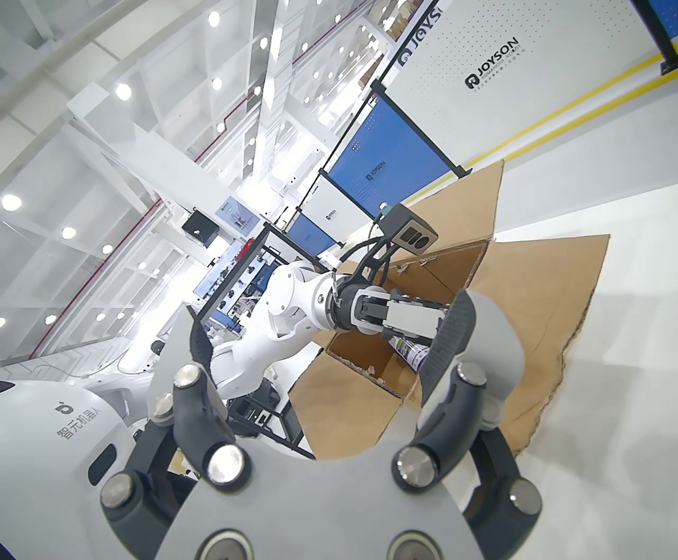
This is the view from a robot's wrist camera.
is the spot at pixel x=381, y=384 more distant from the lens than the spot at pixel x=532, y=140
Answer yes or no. no
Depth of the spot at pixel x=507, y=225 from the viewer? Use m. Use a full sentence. The estimated depth of the spot at pixel x=507, y=225 from the camera is 1.50 metres.
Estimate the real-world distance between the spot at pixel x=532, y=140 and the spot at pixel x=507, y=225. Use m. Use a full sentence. The distance of the spot at pixel x=532, y=140 from the spot at pixel x=507, y=225 is about 0.89 metres.
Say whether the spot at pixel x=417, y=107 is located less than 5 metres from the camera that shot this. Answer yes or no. yes
